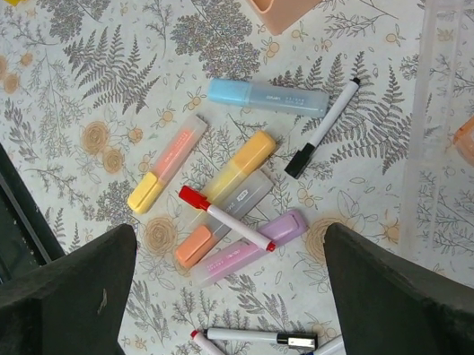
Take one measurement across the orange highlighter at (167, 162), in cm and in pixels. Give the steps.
Real span: about 11.6 cm
Opposite edges: (133, 209), (201, 119)
Apparent span = sqrt((201 - 133)^2 + (209 - 119)^2) = 113 px
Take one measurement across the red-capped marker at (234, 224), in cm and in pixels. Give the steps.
Real span: about 10.5 cm
Opposite edges: (180, 190), (275, 249)
Apparent span = sqrt((275 - 180)^2 + (249 - 190)^2) = 112 px
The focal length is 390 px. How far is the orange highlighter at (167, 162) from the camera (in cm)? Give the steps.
Depth = focal length * real span / apparent span = 390 * 11.6 / 113 = 40.0 cm
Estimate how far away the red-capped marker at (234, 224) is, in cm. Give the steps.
Depth = focal length * real span / apparent span = 390 * 10.5 / 112 = 36.6 cm
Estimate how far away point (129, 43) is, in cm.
45.5
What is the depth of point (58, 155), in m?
0.471
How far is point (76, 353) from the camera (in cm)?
9.4
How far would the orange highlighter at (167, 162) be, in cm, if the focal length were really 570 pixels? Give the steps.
Depth = focal length * real span / apparent span = 570 * 11.6 / 113 = 58.5 cm
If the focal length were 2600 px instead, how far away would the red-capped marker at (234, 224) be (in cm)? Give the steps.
Depth = focal length * real span / apparent span = 2600 * 10.5 / 112 = 243.8 cm
